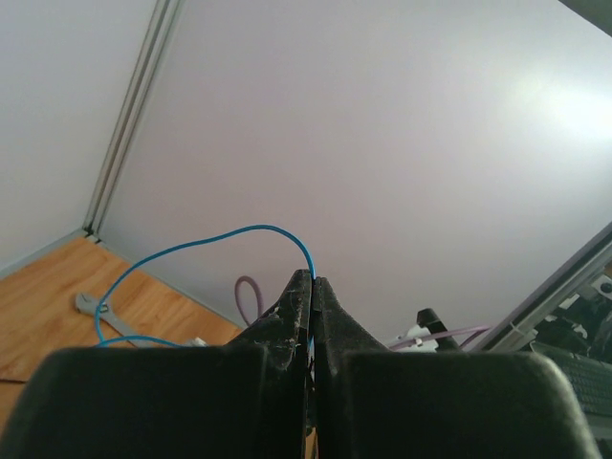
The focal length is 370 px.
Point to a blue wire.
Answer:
(240, 230)

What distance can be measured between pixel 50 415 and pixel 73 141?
33.62 inches

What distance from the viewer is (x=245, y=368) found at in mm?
35

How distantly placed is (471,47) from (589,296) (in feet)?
1.957

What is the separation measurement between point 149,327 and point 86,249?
26.4cm

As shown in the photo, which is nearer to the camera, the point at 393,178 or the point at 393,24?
the point at 393,24

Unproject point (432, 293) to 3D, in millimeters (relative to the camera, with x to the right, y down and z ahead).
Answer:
(296, 147, 913)

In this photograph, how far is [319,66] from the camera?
0.752 metres

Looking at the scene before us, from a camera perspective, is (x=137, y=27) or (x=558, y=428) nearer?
(x=558, y=428)

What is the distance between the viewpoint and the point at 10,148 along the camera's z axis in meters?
0.595

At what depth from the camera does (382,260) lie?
90.0 centimetres

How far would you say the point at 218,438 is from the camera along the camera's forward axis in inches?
1.17

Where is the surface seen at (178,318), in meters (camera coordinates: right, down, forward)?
(-0.312, 0.201, 0.868)

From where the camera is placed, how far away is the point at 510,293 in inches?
34.78

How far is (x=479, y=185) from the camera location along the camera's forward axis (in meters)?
0.798

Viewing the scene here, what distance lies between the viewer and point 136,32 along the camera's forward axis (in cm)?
72.6

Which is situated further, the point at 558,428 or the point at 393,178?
the point at 393,178

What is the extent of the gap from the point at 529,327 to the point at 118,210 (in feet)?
3.454
